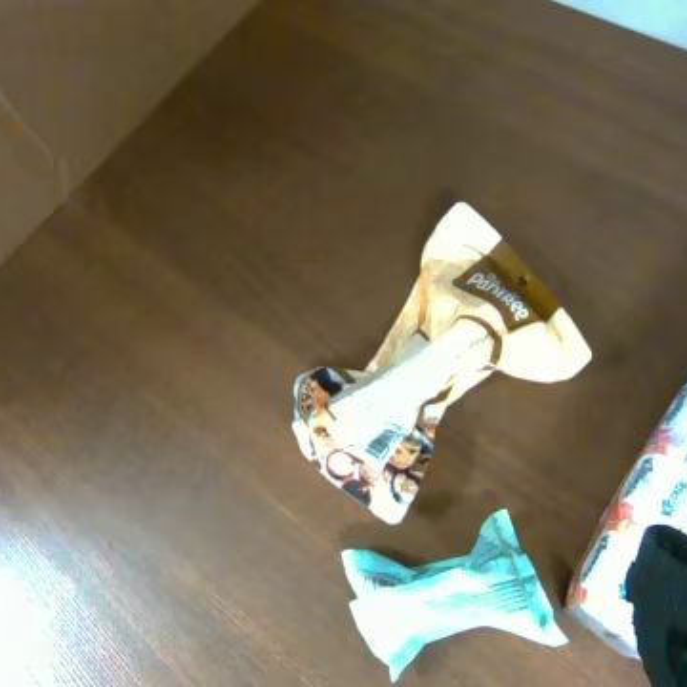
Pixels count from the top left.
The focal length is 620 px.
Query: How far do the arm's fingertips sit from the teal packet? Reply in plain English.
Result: I estimate 30.2 centimeters.
